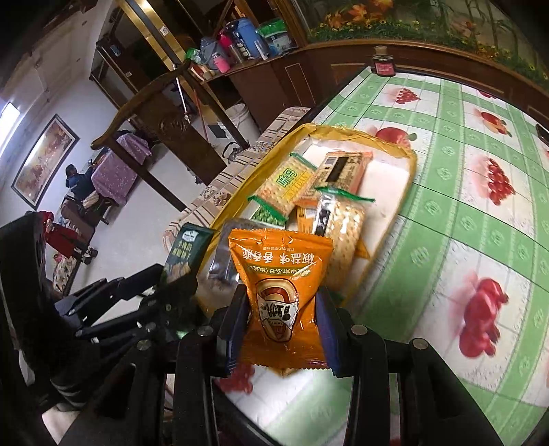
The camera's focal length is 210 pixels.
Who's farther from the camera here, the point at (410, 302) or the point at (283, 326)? The point at (410, 302).
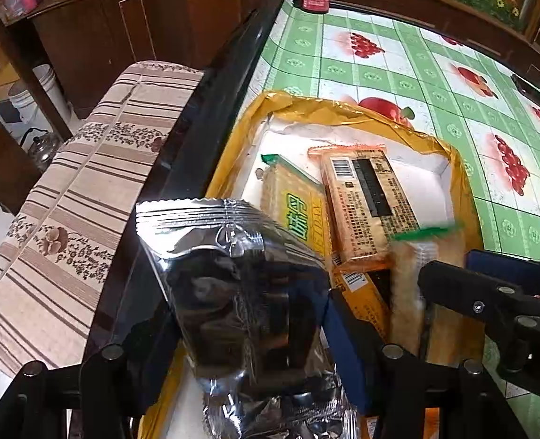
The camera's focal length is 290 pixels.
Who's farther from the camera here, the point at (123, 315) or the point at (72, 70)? The point at (72, 70).
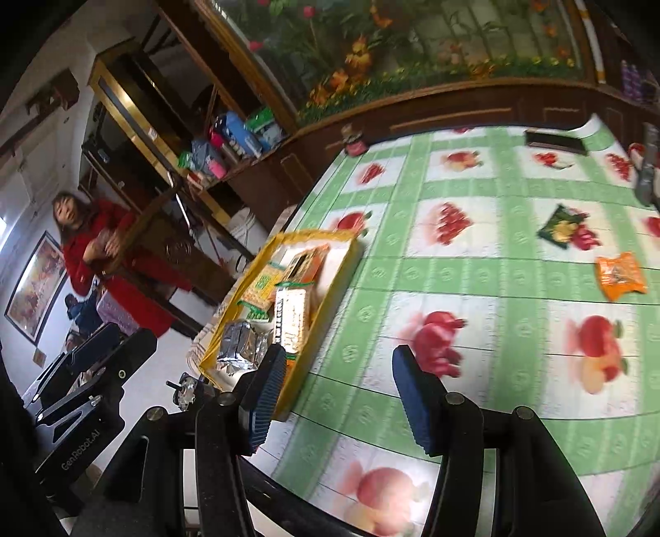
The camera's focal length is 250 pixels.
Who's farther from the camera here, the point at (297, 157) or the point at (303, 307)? The point at (297, 157).
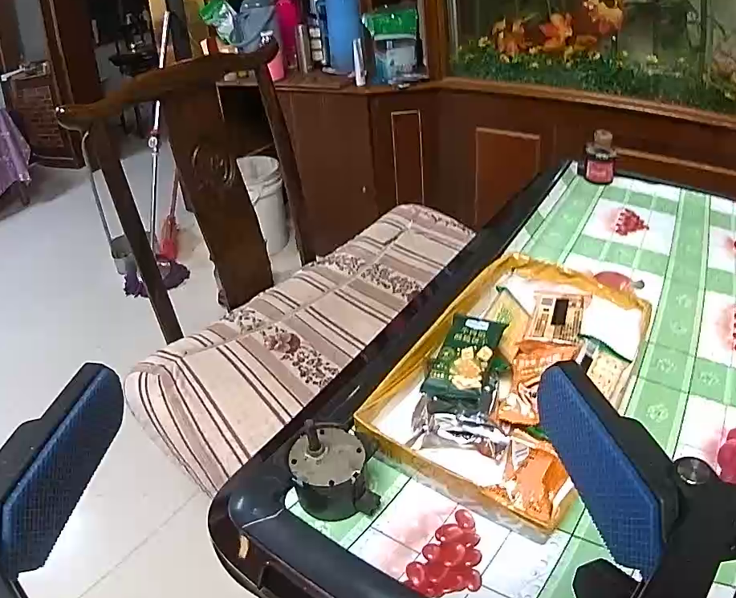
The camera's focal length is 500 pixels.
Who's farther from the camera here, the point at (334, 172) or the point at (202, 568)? The point at (334, 172).
